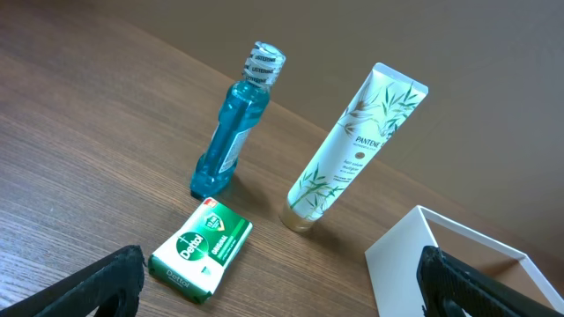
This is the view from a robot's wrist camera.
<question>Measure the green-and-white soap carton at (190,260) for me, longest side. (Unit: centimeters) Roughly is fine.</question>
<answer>approximately 9 centimeters</answer>
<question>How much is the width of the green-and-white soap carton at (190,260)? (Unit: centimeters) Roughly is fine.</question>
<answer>approximately 5 centimeters</answer>
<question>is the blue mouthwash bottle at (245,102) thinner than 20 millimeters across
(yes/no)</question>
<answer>no</answer>
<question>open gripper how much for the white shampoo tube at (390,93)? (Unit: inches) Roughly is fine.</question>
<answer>approximately 2 inches</answer>
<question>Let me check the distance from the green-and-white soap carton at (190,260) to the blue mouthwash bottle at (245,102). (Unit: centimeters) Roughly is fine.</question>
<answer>approximately 14 centimeters</answer>
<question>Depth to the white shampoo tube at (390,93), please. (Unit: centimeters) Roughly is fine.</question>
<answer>approximately 26 centimeters</answer>
